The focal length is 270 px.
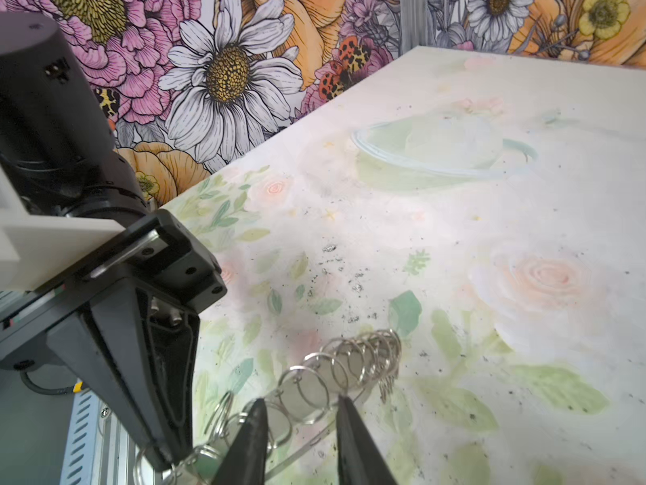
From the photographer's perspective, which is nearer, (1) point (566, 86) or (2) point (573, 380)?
(2) point (573, 380)

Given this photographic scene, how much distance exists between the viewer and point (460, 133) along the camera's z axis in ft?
1.397

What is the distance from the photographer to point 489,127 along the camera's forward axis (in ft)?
1.364

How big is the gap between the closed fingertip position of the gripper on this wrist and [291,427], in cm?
2.6

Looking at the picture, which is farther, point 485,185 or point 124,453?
point 485,185

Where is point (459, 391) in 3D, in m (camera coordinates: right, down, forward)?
(0.107, 0.111, 0.221)

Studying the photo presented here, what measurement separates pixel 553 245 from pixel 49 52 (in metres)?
0.391

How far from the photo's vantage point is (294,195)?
451mm

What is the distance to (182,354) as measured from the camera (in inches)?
5.91

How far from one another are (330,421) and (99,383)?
17.7 cm

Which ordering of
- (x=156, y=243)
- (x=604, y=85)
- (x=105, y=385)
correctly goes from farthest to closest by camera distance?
(x=604, y=85) > (x=156, y=243) > (x=105, y=385)

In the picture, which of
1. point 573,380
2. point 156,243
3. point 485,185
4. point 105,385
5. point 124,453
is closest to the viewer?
point 105,385

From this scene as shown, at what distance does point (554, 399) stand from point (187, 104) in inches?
26.68

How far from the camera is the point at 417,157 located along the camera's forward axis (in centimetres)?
42.2

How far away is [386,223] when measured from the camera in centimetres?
35.6

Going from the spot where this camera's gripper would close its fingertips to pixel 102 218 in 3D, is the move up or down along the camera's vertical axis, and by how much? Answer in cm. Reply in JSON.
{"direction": "up", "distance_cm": 6.9}

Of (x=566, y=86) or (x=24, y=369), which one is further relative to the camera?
(x=566, y=86)

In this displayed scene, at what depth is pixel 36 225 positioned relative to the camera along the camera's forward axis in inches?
3.58

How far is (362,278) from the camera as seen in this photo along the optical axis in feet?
1.023

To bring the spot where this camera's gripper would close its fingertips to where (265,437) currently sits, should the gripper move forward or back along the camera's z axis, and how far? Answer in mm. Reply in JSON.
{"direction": "back", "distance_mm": 18}

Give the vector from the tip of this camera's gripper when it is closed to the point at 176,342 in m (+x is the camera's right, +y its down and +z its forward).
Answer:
(-0.079, 0.001, 0.063)

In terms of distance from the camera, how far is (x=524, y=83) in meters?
0.461

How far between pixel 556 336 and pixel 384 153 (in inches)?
12.28

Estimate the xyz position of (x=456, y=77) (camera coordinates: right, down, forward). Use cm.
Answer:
(24.1, -28.1, 53.5)

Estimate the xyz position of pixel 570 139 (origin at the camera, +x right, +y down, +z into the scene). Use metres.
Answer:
(0.294, -0.115, 0.359)

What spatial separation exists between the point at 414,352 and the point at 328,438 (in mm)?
101

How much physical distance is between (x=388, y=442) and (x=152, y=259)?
211 mm
